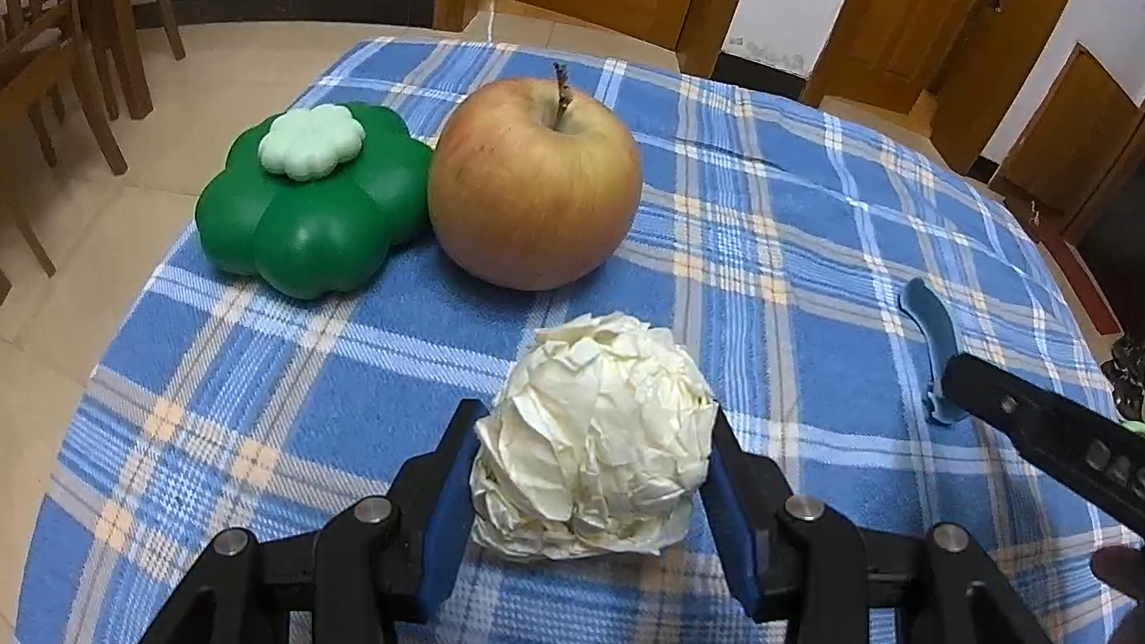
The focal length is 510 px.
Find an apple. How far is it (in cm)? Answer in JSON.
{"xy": [535, 181], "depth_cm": 13.2}
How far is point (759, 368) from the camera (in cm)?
16.9
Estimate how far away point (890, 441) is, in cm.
15.9
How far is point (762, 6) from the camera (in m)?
1.446
